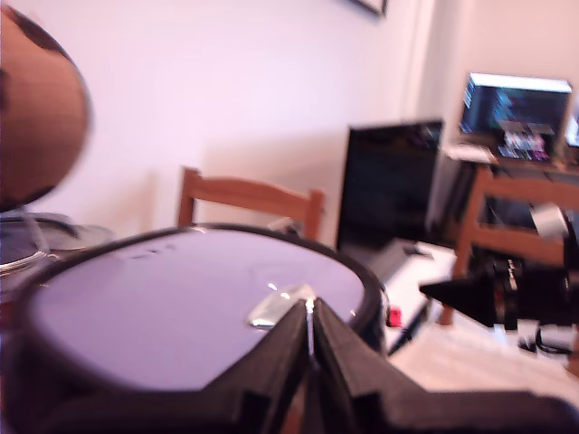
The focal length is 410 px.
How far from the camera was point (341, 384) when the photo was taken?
3.25 inches

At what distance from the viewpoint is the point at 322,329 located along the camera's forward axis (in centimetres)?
10.8

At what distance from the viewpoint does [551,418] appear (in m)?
0.052

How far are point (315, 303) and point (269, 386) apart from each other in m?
0.048

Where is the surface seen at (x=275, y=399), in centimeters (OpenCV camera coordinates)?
(-0.3, 3.5, 7.8)

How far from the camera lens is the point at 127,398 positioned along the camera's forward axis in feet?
0.191

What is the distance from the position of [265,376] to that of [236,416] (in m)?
0.031

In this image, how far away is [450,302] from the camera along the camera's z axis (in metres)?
0.459

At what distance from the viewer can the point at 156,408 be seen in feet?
0.183

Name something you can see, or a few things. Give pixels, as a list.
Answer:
- metal button (279, 305)
- lit monitor (517, 104)
- dark screen (391, 185)

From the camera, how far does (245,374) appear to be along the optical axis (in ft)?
0.280

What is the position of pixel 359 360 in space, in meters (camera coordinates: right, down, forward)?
(0.015, 0.032, 0.090)

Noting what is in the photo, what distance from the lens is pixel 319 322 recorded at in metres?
0.111
